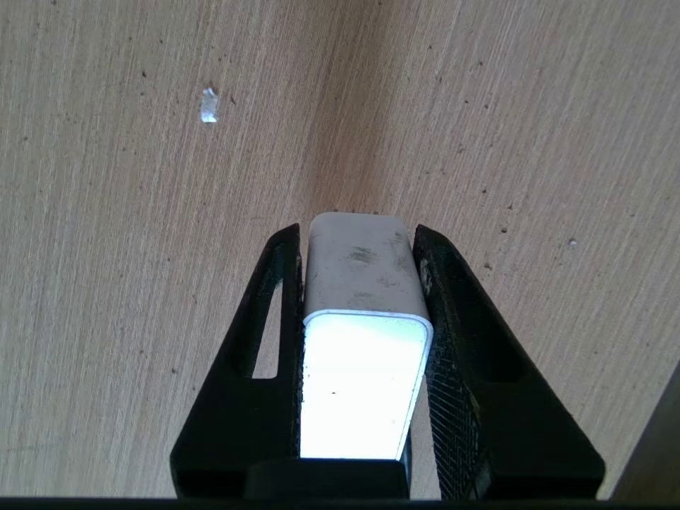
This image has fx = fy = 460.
Taking depth into account, the surface at x=45, y=421 and the surface at x=590, y=252 are 22.6 centimetres apart.
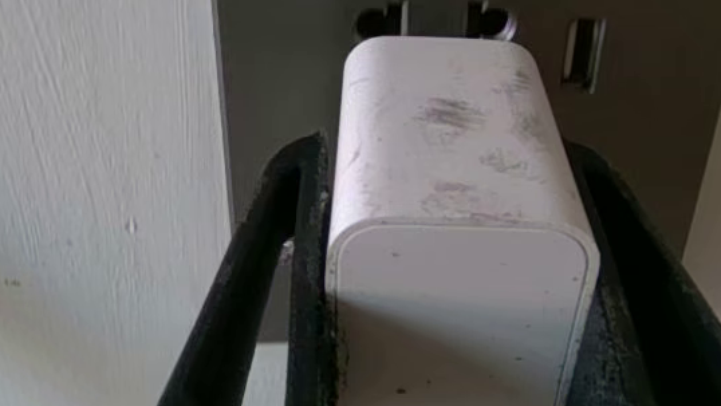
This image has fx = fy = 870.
Taking depth into account, the surface at x=400, y=46 and the surface at x=73, y=97 are 6.4 centimetres apart.
